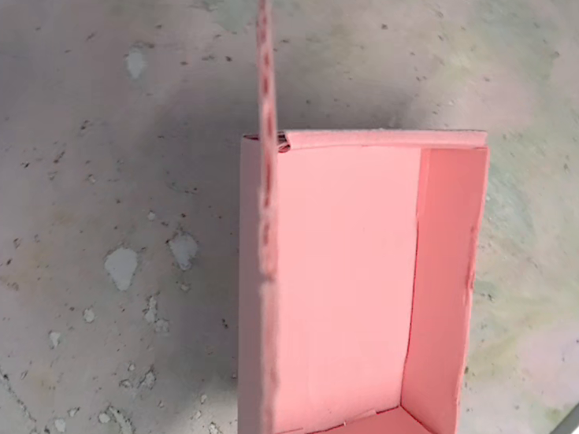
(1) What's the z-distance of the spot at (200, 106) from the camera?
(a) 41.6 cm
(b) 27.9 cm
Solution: (b) 27.9 cm
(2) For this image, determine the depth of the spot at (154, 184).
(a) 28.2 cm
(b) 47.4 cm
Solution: (a) 28.2 cm
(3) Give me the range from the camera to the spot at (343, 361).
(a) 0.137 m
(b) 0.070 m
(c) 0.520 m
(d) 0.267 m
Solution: (d) 0.267 m
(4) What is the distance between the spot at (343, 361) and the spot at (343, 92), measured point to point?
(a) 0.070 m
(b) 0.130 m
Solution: (b) 0.130 m
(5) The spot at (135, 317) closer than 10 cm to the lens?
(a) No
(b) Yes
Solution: (a) No
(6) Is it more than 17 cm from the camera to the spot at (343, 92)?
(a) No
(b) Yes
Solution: (b) Yes
